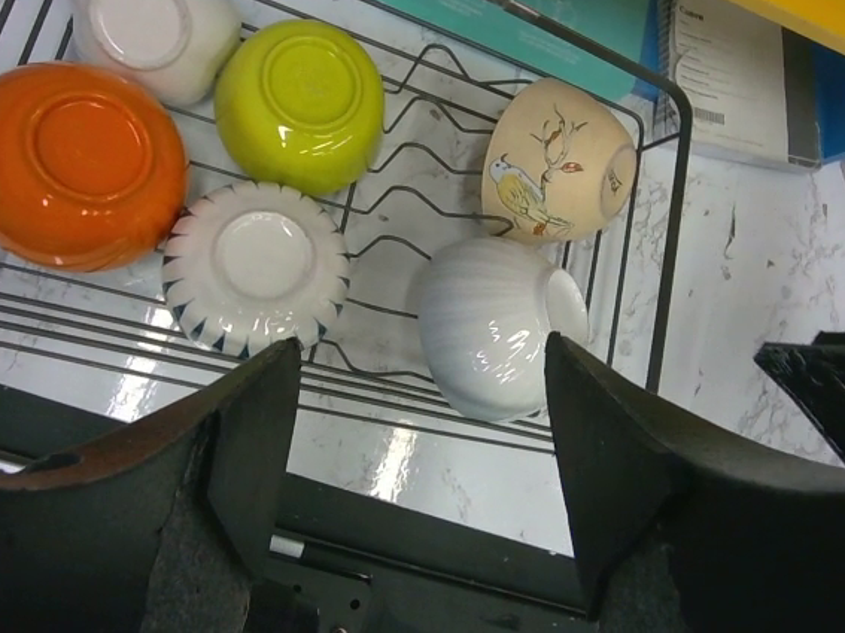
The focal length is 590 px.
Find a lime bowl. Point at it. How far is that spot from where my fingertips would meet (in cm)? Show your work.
Where the fingertips would meet: at (420, 350), depth ≈ 14.9 cm
Lime bowl: at (297, 100), depth ≈ 34.1 cm
Forward = object depth - fingertip depth = 34.1 - 14.9 = 19.2 cm
Right of the fingertips ≈ -7.4 cm
Down from the fingertips ≈ -12.2 cm
Distance = √(forward² + right² + down²) = √(19.2² + (-7.4)² + (-12.2)²) = 23.9 cm
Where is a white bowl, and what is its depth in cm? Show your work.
Pixel: (497, 298)
Edge pixels: (447, 398), (539, 254)
Size in pixels = √((539 - 447)² + (398 - 254)²) = 171 px
True size ≈ 10.0 cm
Distance = focal length × true size / size in pixels = 590 × 10.0 / 171 = 34.5 cm
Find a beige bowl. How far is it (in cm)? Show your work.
Pixel: (559, 172)
Edge pixels: (501, 116), (607, 223)
Size in pixels = √((607 - 501)² + (223 - 116)²) = 151 px
True size ≈ 9.5 cm
Distance = focal length × true size / size in pixels = 590 × 9.5 / 151 = 37.1 cm
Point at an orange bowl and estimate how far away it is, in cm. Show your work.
Pixel: (69, 163)
Edge pixels: (34, 260), (109, 74)
Size in pixels = √((109 - 34)² + (260 - 74)²) = 201 px
True size ≈ 10.4 cm
Distance = focal length × true size / size in pixels = 590 × 10.4 / 201 = 30.5 cm
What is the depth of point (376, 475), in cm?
40.2
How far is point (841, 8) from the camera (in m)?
0.404
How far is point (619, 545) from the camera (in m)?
0.092
